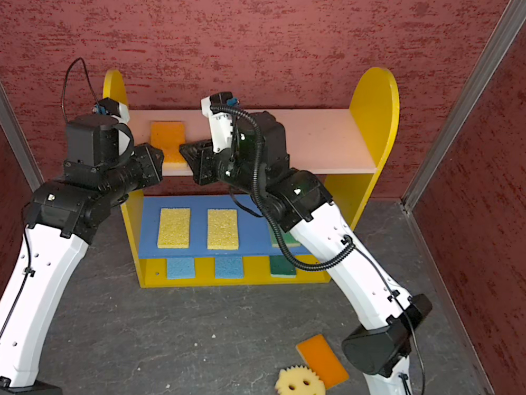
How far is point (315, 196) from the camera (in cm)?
55.2
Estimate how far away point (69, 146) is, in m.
0.49
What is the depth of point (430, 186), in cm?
118.3
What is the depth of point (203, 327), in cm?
95.6
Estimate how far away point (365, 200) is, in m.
0.80
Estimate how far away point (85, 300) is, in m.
1.00
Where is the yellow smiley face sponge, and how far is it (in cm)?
(299, 390), 82.6 cm
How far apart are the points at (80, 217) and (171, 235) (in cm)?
48.6
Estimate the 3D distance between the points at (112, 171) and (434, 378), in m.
0.85
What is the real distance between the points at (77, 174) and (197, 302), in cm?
57.9
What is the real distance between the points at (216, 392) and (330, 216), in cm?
51.2
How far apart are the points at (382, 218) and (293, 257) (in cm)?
80.8
